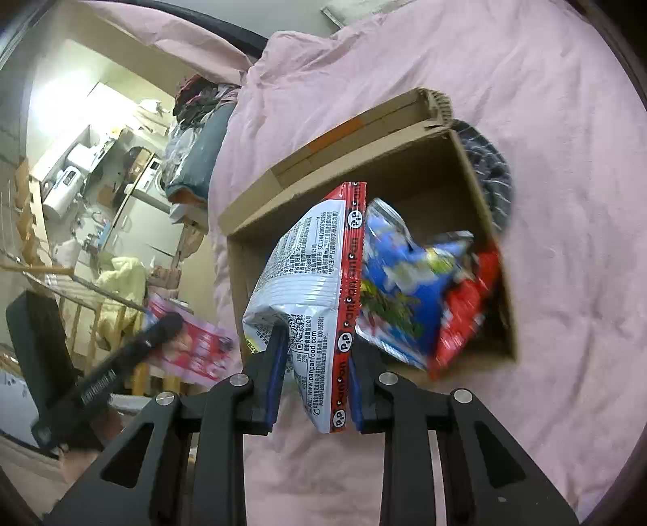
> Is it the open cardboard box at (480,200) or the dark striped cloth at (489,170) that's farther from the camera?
The dark striped cloth
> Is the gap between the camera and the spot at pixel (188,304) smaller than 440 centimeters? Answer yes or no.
Yes
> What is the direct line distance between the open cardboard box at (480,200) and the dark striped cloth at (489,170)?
Around 12.0 centimeters
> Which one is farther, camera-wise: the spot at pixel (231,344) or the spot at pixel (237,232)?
The spot at pixel (237,232)
